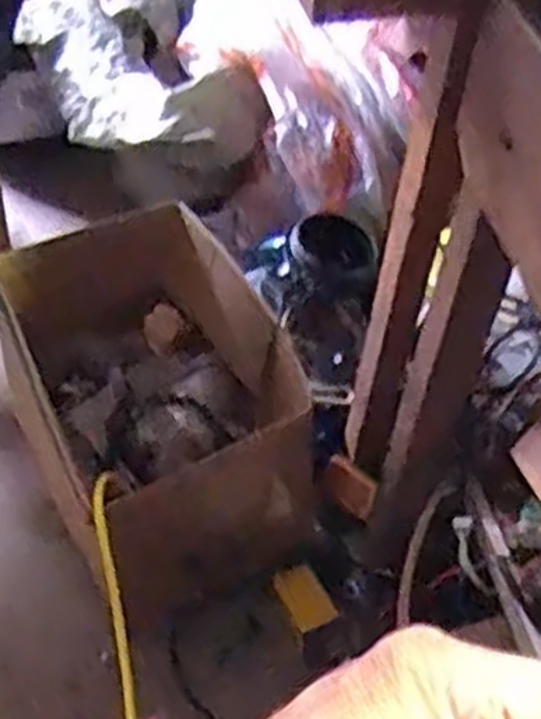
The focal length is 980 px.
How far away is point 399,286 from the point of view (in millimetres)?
962

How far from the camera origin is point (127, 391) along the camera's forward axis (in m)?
1.174

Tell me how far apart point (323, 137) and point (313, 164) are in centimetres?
3.9

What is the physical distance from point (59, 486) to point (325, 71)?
655mm

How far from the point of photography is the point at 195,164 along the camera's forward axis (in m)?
1.375

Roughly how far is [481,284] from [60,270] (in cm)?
56.9

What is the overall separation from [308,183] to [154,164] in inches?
8.43

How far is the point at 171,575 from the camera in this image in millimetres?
1005

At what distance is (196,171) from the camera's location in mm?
1397

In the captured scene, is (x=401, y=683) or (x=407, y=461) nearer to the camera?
(x=401, y=683)

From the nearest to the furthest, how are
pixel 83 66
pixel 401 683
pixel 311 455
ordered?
1. pixel 401 683
2. pixel 311 455
3. pixel 83 66

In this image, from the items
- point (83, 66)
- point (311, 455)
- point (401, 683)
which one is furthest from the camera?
point (83, 66)

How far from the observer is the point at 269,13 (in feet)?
4.800

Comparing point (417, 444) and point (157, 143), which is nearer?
point (417, 444)

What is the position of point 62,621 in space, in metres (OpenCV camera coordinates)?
(-0.233, 0.294, 1.120)

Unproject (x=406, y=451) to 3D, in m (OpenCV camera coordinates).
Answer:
(0.133, 0.090, 0.960)

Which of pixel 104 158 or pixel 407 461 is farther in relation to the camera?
pixel 104 158

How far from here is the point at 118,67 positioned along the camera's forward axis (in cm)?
140.6

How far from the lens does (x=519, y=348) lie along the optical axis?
100.5 centimetres

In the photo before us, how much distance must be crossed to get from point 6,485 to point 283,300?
1.367 feet

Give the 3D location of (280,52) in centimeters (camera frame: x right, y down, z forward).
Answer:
(1.3, -41.9, 132.8)

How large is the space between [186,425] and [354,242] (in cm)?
35.1

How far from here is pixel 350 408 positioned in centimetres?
117.8
